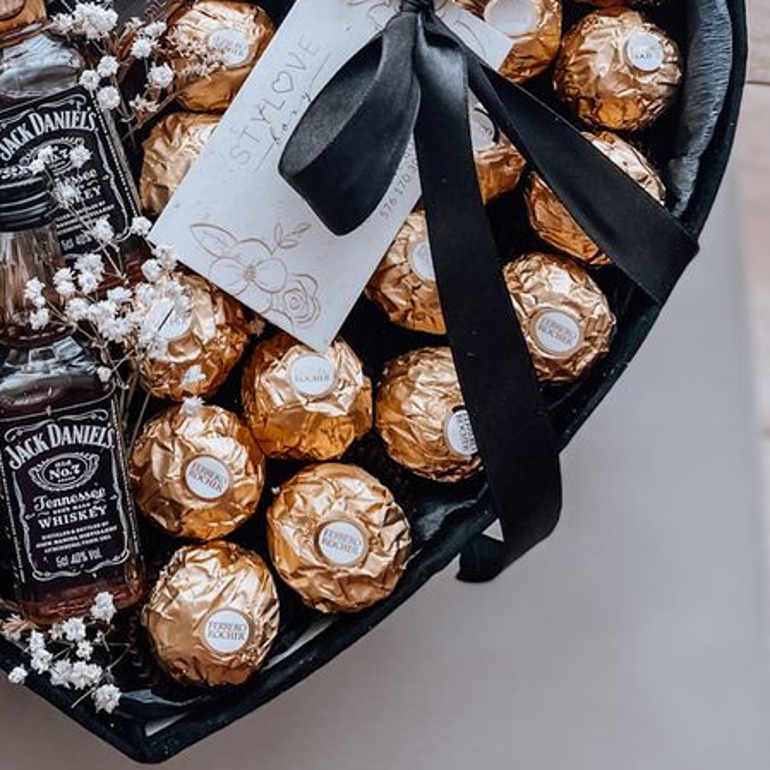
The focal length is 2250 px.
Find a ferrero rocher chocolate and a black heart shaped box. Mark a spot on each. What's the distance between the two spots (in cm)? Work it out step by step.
Ferrero rocher chocolate: at (338, 537), depth ≈ 49.6 cm
Black heart shaped box: at (671, 148), depth ≈ 52.6 cm
Gap in the image plane ≈ 11.7 cm
Depth gap = 52.6 − 49.6 = 3.0 cm
Straight-line distance = √(gap in the image plane² + depth gap²) = √(11.7² + 3.0²) = 12.1 cm
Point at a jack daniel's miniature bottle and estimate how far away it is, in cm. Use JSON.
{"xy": [50, 422], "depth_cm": 48.8}
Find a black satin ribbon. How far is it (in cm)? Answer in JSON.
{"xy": [448, 74], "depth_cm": 50.4}
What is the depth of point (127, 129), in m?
0.53
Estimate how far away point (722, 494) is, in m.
0.57
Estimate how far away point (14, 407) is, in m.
0.49
